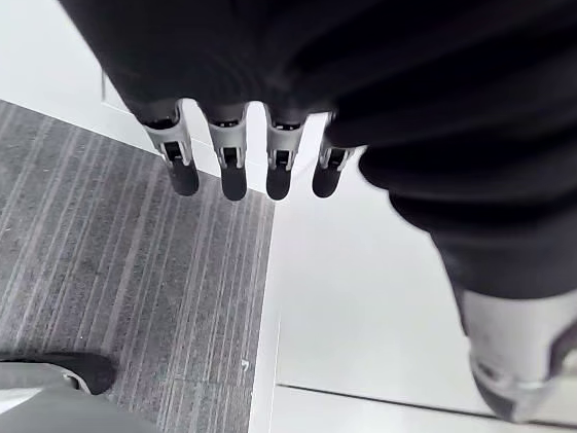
* **Euclidean distance pixel (121,184) to pixel (84,248) (centimeters):** 13.9
* **depth of pixel (349,293) (centimeters):** 40.2
* **depth at pixel (561,247) (centimeters):** 6.9
* **pixel (81,199) depth from viewpoint (centimeters):** 55.8
* **pixel (349,293) ↔ pixel (424,246) distance (centimeters):** 12.6
* **measured depth of pixel (84,248) (centimeters):** 53.3
